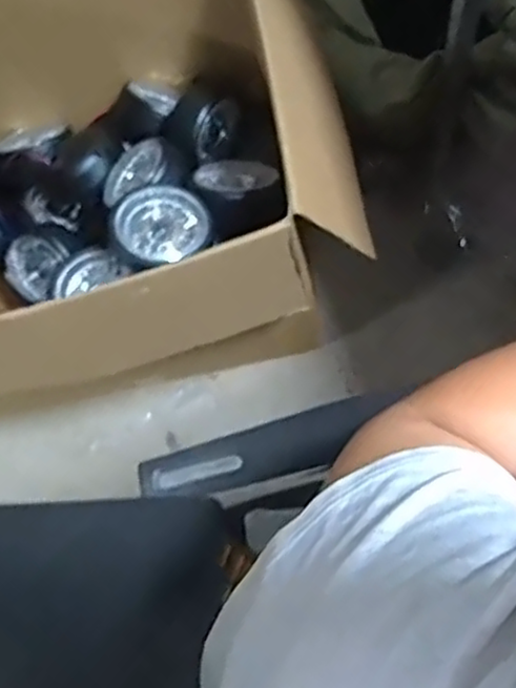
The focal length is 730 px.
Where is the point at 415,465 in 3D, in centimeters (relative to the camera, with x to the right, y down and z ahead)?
(7.2, 5.4, 33.4)

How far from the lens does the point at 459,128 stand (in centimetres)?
116.3

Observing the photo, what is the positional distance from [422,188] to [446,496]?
1.026 m

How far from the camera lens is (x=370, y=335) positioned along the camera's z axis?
1.199 metres

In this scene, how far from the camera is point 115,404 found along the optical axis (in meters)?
1.253

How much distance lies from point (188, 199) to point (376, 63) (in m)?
0.361

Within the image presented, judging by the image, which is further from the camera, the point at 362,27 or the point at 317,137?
the point at 362,27

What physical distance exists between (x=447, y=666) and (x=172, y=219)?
80.9 cm

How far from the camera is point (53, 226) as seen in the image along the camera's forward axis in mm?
1195

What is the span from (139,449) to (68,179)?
45.4cm

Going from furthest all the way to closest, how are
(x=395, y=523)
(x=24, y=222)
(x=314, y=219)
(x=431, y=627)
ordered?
1. (x=24, y=222)
2. (x=314, y=219)
3. (x=395, y=523)
4. (x=431, y=627)

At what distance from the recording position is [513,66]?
3.281 feet

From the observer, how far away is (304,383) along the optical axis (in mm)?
1240

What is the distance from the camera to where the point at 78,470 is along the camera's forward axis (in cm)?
125.0

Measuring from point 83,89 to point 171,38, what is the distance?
0.176 meters

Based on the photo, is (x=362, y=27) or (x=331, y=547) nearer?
(x=331, y=547)

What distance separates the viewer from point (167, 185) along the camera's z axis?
966mm

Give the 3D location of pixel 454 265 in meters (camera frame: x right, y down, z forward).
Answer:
(0.357, -0.145, 1.296)

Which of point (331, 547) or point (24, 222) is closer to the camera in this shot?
point (331, 547)

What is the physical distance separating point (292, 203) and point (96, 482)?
66.1cm

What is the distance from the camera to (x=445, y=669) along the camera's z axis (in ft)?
0.655

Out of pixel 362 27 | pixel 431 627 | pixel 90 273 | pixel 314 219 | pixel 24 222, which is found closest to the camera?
pixel 431 627

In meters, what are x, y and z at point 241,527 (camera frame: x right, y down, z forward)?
(-0.014, 0.176, 0.750)
